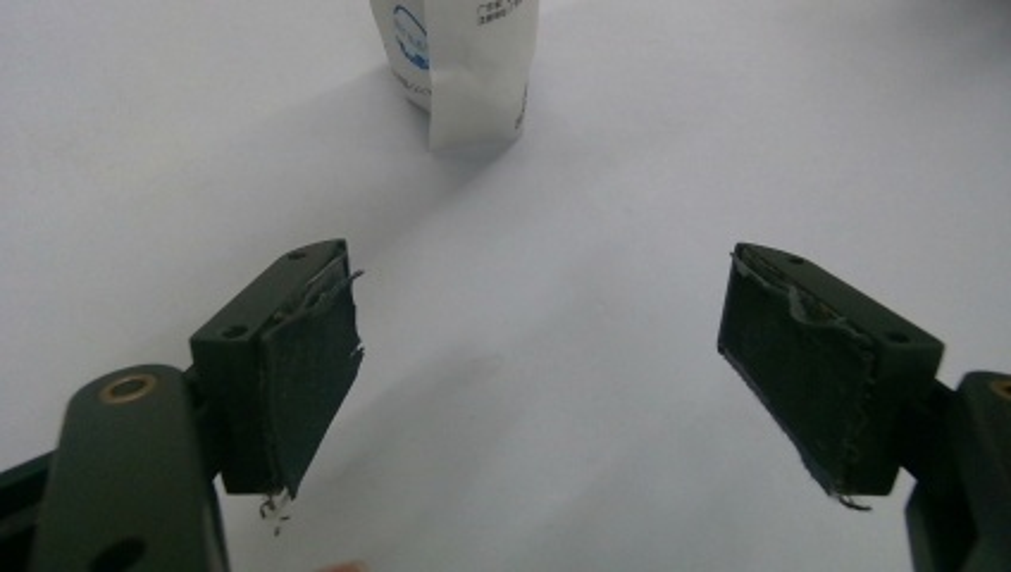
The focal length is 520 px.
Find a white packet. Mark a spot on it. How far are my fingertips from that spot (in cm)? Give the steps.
Where the fingertips would meet: at (528, 264), depth ~ 10.8 cm
White packet: at (461, 41), depth ~ 13.6 cm
Ahead = object depth - fingertip depth = 13.6 - 10.8 = 2.8 cm
Right of the fingertips ~ -1.6 cm
Down from the fingertips ~ -6.0 cm
Total distance = sqrt(ahead**2 + right**2 + down**2) = sqrt(2.8**2 + (-1.6)**2 + (-6.0)**2) = 6.8 cm
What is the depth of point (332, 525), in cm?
11.5
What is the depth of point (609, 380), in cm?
14.2
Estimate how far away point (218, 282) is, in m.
0.141
